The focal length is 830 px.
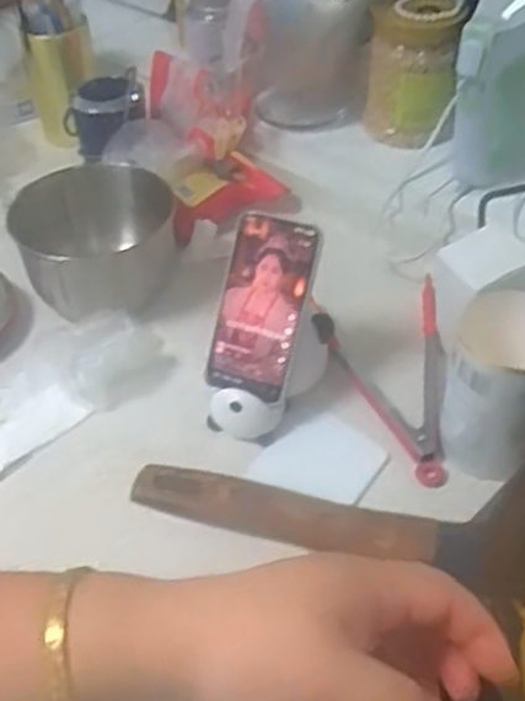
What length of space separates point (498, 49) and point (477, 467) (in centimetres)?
38.7

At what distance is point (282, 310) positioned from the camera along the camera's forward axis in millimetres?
717

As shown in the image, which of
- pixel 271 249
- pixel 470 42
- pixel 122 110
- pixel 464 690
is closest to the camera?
pixel 464 690

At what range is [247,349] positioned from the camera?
0.727 meters

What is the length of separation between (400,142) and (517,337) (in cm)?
42.0

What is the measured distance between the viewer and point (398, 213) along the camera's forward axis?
922 mm

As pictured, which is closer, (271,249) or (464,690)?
(464,690)

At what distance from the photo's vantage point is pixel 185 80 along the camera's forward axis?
1068mm

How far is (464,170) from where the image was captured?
93.1 cm

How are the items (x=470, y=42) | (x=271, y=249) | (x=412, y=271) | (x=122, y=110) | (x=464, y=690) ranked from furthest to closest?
(x=122, y=110) > (x=412, y=271) > (x=470, y=42) > (x=271, y=249) > (x=464, y=690)

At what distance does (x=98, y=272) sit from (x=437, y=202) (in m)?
0.373

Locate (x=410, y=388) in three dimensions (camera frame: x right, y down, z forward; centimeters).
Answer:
(14.5, 3.7, 82.0)

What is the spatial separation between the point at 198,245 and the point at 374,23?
0.316 meters

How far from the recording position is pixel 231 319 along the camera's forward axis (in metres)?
0.727

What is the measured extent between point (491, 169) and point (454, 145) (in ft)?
0.158

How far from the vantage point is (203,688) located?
0.949ft

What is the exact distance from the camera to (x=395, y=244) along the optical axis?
3.005 ft

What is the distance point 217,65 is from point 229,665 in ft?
3.018

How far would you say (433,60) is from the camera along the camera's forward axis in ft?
2.985

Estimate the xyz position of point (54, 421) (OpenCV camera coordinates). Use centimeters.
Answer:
(-19.5, 6.6, 76.5)

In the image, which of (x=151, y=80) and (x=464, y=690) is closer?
(x=464, y=690)

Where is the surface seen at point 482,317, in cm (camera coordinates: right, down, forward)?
(16.8, -2.5, 64.4)

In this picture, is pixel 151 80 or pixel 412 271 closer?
pixel 412 271
